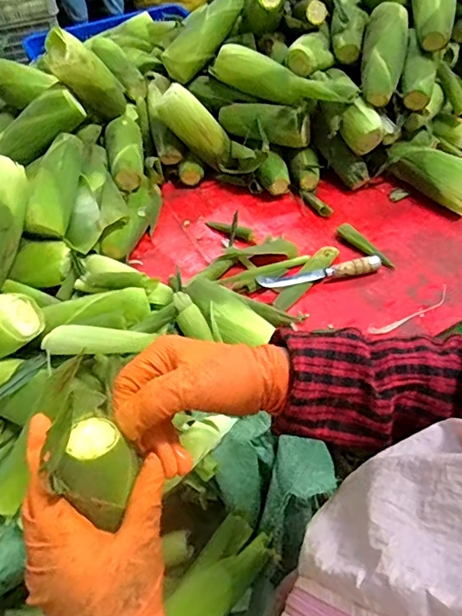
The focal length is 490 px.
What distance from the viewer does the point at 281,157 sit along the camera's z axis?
93.7 centimetres

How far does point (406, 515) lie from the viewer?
0.897 feet

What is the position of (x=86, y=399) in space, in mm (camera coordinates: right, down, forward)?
(-177, 111, 625)

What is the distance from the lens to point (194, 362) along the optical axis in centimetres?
34.4

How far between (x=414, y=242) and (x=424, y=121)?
24.6 centimetres

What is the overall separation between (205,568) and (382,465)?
391 mm

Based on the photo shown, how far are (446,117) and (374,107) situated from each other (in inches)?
7.30

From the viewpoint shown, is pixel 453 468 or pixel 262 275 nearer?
pixel 453 468

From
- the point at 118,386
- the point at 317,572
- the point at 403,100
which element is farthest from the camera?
the point at 403,100

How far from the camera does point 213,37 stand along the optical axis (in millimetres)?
892

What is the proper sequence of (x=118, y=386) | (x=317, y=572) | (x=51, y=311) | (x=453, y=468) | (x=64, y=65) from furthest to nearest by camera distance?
(x=64, y=65), (x=51, y=311), (x=118, y=386), (x=317, y=572), (x=453, y=468)

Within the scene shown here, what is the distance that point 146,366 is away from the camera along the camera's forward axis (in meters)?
0.359

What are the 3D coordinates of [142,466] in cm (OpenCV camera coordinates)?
(-6.1, 10.9, 35.6)

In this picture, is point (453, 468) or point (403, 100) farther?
point (403, 100)

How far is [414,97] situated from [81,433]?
0.806 metres

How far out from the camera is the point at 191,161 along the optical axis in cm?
95.3

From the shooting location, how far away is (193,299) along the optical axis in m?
0.710

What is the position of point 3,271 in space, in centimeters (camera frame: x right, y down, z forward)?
(-33.8, -5.6, 74.0)

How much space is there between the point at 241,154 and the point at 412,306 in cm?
42.1

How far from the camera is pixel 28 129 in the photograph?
79.4 centimetres

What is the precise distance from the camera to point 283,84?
33.55 inches

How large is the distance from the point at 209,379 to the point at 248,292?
1.484 ft
